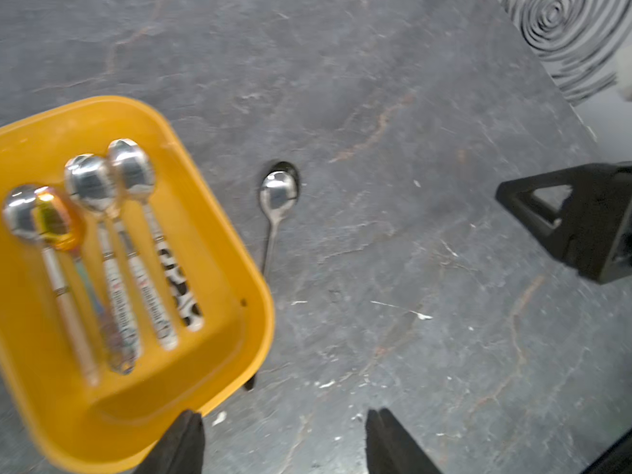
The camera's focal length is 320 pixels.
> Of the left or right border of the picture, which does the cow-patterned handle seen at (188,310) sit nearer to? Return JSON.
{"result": "left"}
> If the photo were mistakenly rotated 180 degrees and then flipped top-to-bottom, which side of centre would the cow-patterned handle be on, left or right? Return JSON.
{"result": "right"}
